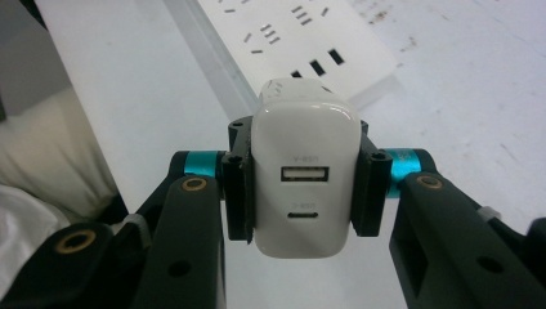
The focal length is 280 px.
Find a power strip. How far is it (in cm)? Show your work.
Pixel: (294, 37)
Edge pixels: (228, 49), (386, 49)
Size in pixels = 386 - 228 = 158 px
Physical size ~ 10.4 cm
Distance from the camera = focal length * physical size / size in pixels = 280 * 10.4 / 158 = 18.4 cm
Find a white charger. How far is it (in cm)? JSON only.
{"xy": [305, 131], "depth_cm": 8.5}
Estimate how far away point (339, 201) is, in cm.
9.3
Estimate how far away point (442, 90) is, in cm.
19.2
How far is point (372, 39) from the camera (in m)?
0.177
